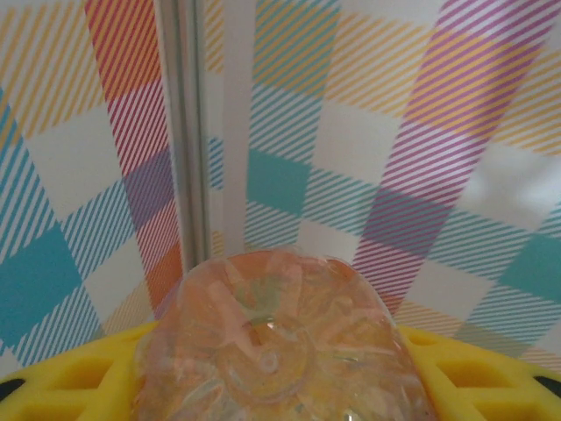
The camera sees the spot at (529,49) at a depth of 29.0 cm.
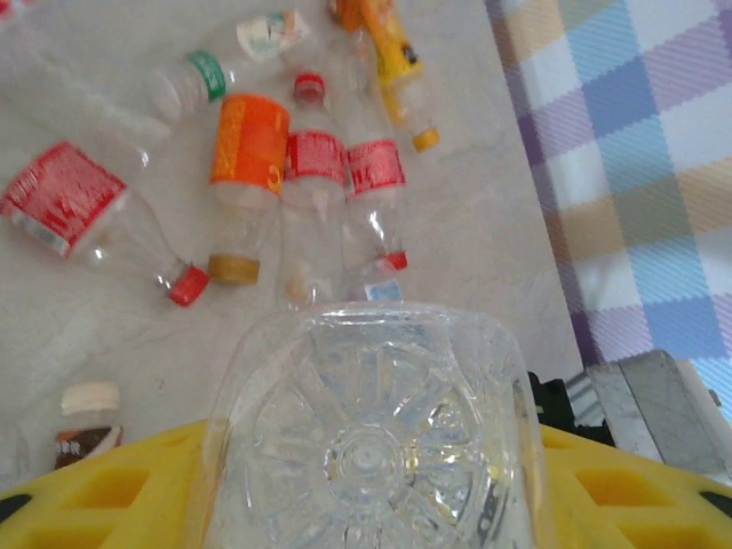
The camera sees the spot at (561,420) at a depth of 19.4 cm.
